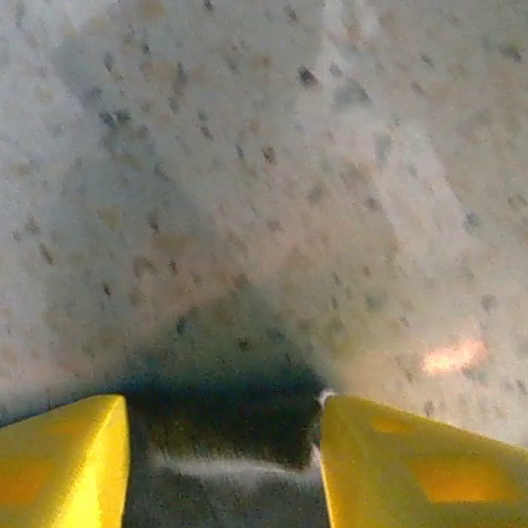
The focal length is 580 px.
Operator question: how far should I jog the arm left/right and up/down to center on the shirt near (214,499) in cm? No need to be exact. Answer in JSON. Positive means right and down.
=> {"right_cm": 0, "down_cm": 3}
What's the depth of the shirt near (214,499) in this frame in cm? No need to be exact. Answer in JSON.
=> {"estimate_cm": 11}
